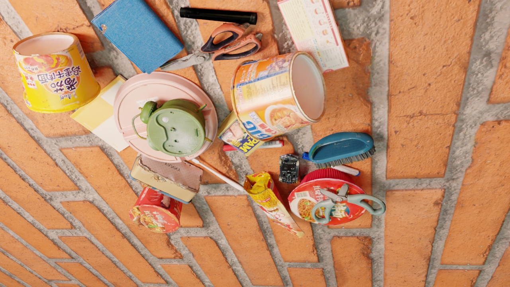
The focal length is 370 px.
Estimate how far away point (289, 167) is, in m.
0.865
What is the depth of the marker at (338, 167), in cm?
86.2
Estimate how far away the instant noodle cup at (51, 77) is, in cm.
68.6
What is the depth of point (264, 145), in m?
0.841
